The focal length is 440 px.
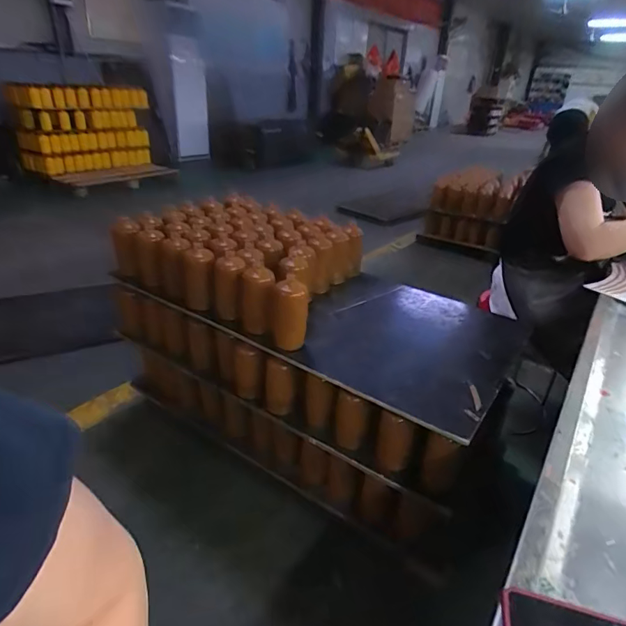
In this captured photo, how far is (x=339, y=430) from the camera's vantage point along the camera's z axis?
1.037 metres

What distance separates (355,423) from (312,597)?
16.59 inches

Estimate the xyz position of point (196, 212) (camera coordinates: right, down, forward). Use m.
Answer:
(-0.408, -0.352, 1.532)

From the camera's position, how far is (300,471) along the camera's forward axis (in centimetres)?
116.3

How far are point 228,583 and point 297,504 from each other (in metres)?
0.246

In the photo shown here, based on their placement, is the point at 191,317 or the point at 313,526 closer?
the point at 313,526

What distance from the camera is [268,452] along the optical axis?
48.19 inches

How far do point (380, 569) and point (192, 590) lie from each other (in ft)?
1.514

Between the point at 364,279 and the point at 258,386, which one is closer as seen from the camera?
the point at 258,386

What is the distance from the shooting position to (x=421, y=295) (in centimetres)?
141.1

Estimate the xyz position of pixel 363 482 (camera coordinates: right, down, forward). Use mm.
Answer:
(128, 430, 1108)

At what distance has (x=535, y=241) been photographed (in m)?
1.408

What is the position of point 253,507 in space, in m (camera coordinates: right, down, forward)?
(-0.164, 0.534, 1.200)

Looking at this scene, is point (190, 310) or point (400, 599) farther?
point (190, 310)

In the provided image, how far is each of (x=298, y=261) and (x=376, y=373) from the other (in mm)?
375

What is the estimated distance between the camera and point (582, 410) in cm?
65.8

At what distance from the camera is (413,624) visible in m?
0.939

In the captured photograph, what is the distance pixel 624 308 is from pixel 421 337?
18.37 inches

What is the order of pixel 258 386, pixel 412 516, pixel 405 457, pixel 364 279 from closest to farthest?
pixel 405 457
pixel 412 516
pixel 258 386
pixel 364 279

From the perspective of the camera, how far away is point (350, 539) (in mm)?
1077

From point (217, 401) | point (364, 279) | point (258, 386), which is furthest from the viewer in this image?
point (364, 279)

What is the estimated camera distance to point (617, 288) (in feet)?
3.497

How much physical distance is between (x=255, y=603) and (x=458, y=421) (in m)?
0.650
